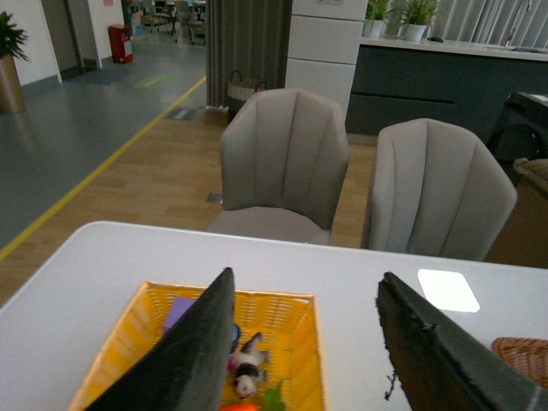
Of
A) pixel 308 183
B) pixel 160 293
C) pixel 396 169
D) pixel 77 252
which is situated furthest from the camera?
pixel 308 183

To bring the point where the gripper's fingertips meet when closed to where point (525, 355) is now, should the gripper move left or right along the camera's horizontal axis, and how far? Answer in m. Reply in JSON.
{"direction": "right", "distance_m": 0.363}

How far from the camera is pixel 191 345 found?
69 mm

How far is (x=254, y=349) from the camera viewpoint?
47.2 cm

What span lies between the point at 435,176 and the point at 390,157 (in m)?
0.15

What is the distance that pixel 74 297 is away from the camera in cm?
59.1

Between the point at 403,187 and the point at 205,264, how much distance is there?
0.62 m

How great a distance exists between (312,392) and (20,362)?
1.365 feet

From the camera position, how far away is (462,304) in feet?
2.12

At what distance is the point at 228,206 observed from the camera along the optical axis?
128.0cm

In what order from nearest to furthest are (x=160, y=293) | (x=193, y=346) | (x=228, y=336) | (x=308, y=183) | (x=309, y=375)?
1. (x=193, y=346)
2. (x=228, y=336)
3. (x=309, y=375)
4. (x=160, y=293)
5. (x=308, y=183)

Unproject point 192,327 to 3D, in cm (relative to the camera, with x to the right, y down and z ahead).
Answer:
(-1.8, 2.5, 7.4)

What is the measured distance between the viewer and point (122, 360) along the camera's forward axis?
0.45 meters

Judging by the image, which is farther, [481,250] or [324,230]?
[324,230]

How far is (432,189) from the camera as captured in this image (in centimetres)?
100.7

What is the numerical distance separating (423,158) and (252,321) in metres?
0.74

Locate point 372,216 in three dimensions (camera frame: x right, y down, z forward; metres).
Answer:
(0.282, 0.017, 0.970)

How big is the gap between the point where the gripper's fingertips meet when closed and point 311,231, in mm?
1124

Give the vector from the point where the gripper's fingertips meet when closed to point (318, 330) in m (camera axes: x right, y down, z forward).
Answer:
(0.053, 0.144, 0.368)

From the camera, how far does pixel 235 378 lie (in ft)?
1.46

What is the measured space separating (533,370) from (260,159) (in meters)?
0.91

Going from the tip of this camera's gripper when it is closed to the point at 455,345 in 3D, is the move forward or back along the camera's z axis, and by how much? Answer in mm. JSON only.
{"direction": "back", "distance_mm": 33}

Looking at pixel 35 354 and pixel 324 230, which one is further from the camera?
pixel 324 230

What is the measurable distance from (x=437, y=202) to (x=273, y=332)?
0.72 metres

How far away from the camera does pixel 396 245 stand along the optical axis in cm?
105.3

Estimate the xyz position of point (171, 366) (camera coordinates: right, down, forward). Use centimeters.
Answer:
(-1.9, 2.9, 6.4)

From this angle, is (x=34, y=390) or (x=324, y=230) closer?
(x=34, y=390)
